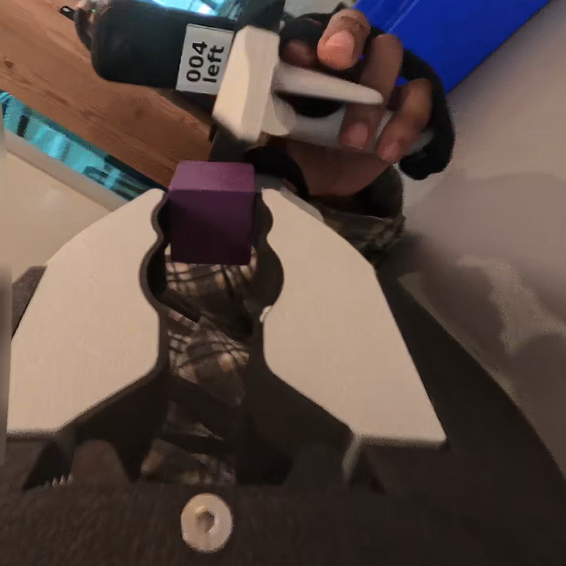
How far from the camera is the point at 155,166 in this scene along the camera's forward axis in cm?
83.2

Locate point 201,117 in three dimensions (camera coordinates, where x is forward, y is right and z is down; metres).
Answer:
(0.770, -0.162, -0.319)

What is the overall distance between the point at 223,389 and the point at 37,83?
0.694 m

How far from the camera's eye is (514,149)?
14.57 inches

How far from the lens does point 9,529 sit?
48mm

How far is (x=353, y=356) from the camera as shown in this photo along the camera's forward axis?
80 millimetres

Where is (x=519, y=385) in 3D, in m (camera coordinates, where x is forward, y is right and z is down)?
(0.283, 0.129, 0.054)

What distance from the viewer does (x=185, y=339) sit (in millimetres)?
400

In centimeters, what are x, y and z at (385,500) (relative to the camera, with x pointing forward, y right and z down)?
(5.9, 1.1, 2.5)

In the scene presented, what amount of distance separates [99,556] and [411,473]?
0.041 m

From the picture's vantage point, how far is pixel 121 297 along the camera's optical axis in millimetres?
82

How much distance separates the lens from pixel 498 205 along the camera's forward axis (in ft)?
1.172

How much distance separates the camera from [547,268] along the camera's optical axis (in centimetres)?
30.2

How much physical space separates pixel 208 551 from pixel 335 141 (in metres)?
0.202

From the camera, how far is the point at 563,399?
26.2 cm
